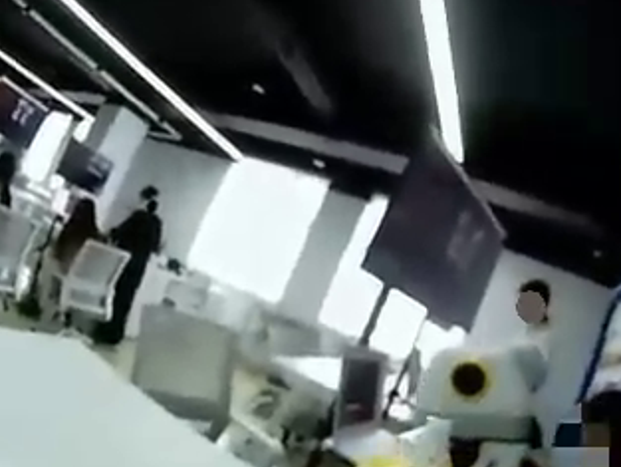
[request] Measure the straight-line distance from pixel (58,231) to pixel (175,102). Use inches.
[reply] 80.0 inches
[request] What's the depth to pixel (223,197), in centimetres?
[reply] 590.7 centimetres
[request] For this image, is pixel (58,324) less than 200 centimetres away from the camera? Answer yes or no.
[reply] No
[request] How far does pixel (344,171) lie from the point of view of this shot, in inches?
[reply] 205.7 inches
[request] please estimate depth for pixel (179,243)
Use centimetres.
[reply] 589.3 centimetres
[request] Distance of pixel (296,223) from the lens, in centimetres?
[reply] 540.8 centimetres
